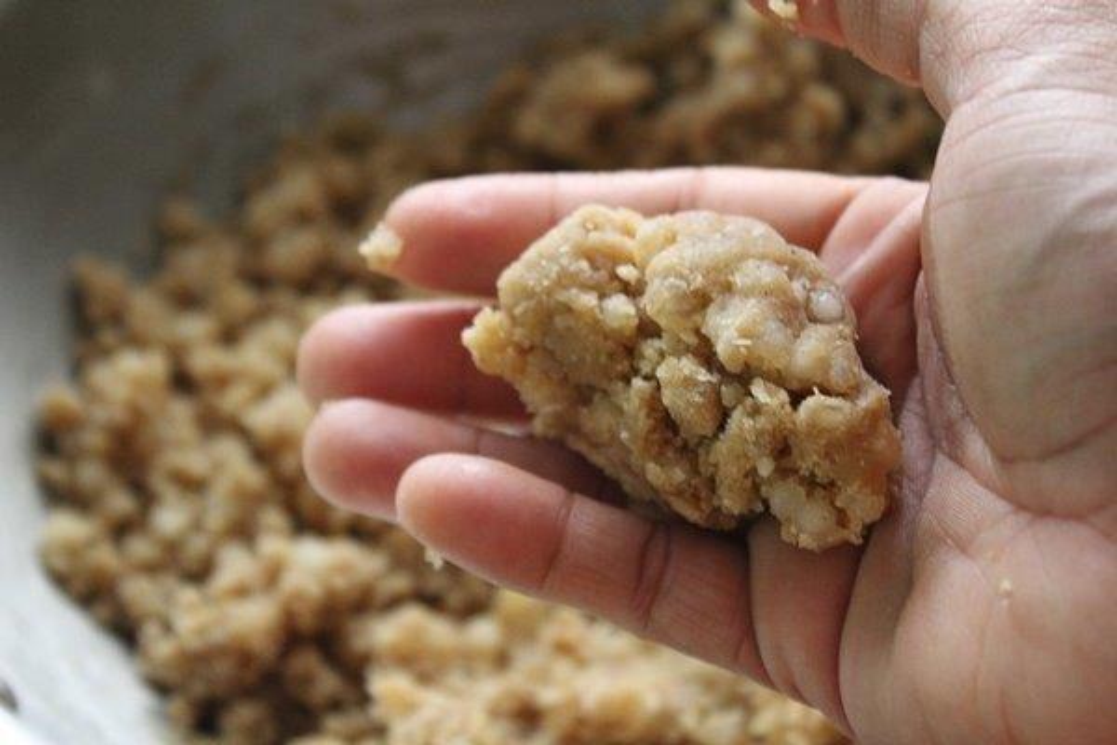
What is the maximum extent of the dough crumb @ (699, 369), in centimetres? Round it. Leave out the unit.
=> 6
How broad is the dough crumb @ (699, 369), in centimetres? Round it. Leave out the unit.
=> 4
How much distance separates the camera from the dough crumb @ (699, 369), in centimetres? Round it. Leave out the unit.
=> 30
